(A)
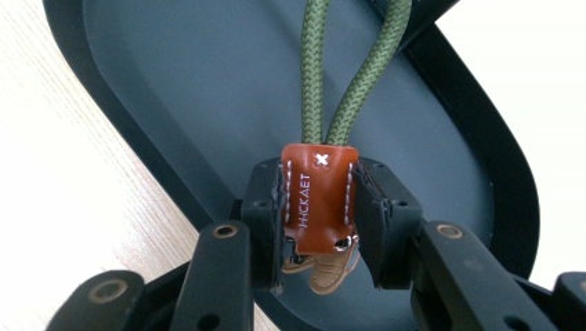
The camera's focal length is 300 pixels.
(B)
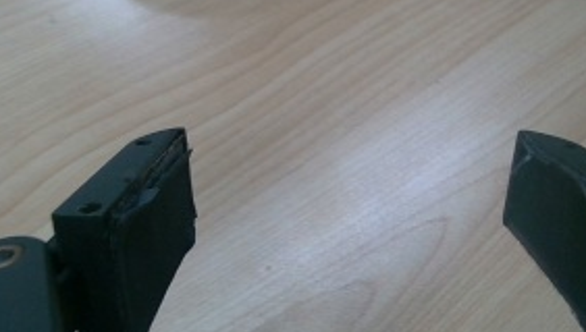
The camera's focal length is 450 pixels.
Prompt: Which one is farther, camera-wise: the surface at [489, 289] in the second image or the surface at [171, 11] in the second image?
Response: The surface at [171, 11] in the second image

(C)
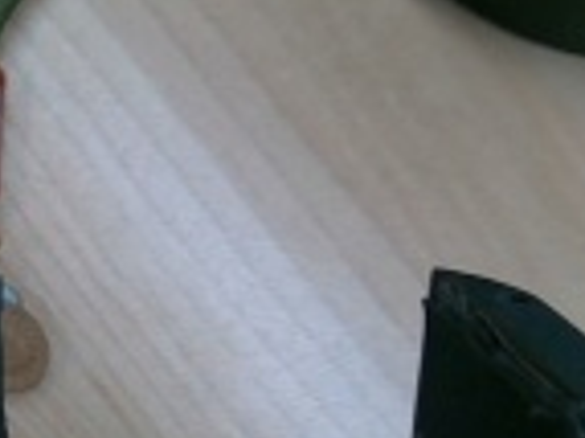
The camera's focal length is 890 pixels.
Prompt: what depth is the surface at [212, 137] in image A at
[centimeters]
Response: 17.0 cm

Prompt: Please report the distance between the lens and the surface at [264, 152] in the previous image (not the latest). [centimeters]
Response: 19.0 cm

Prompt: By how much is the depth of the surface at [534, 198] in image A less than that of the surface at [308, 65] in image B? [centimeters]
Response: 6.7 cm

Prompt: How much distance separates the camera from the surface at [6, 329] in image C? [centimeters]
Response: 18.4 cm

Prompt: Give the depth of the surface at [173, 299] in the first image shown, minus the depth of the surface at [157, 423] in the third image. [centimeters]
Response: -13.2 cm

